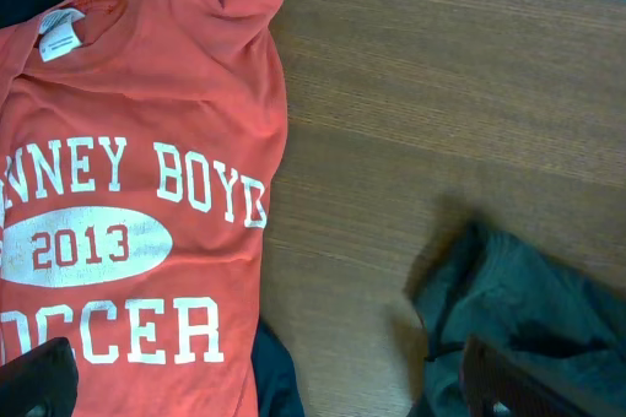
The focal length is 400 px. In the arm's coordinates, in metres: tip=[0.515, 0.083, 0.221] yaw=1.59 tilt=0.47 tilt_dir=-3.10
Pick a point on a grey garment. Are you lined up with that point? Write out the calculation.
Grey garment: pixel (503, 296)
Spot straight below the gripper: (273, 263)
Offset right in the picture ≈ 0.183 m
Offset up in the picture ≈ -0.025 m
Picture right, in the arm's axes = (cos(yaw), sin(yaw)) = (cos(1.59), sin(1.59)) = (-0.019, 1.000)
Picture up, in the arm's axes = (-sin(yaw), cos(yaw)) = (-1.000, -0.019)
Move = offset right × picture right + offset up × picture up = 0.183 × (-0.019, 1.000) + (-0.025) × (-1.000, -0.019) = (0.022, 0.183) m
Goal = tip + move = (0.515, 0.083) + (0.022, 0.183) = (0.537, 0.266) m
Distance to move = √(0.022² + 0.183²) = 0.184 m
Lined up (within 0.02 m)? 0.184 ≥ 0.02, so no
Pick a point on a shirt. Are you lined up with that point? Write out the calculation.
Shirt: pixel (77, 167)
Spot straight below the gripper: (273, 263)
Offset right in the picture ≈ -0.148 m
Offset up in the picture ≈ 0.073 m
Picture right, in the arm's axes = (cos(yaw), sin(yaw)) = (cos(1.59), sin(1.59)) = (-0.019, 1.000)
Picture up, in the arm's axes = (-sin(yaw), cos(yaw)) = (-1.000, -0.019)
Move = offset right × picture right + offset up × picture up = -0.148 × (-0.019, 1.000) + 0.073 × (-1.000, -0.019) = (-0.070, -0.149) m
Goal = tip + move = (0.515, 0.083) + (-0.070, -0.149) = (0.445, -0.066) m
Distance to move = √((-0.070)² + (-0.149)²) = 0.165 m
Lined up (within 0.02 m)? 0.165 ≥ 0.02, so no
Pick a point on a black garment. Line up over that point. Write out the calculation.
Black garment: pixel (282, 416)
Spot straight below the gripper: (273, 263)
Offset right in the picture ≈ 0.009 m
Offset up in the picture ≈ -0.119 m
Picture right, in the arm's axes = (cos(yaw), sin(yaw)) = (cos(1.59), sin(1.59)) = (-0.019, 1.000)
Picture up, in the arm's axes = (-sin(yaw), cos(yaw)) = (-1.000, -0.019)
Move = offset right × picture right + offset up × picture up = 0.009 × (-0.019, 1.000) + (-0.119) × (-1.000, -0.019) = (0.119, 0.011) m
Goal = tip + move = (0.515, 0.083) + (0.119, 0.011) = (0.634, 0.094) m
Distance to move = √(0.119² + 0.011²) = 0.120 m
Already lined up (within 0.02 m)? 0.120 ≥ 0.02, so no
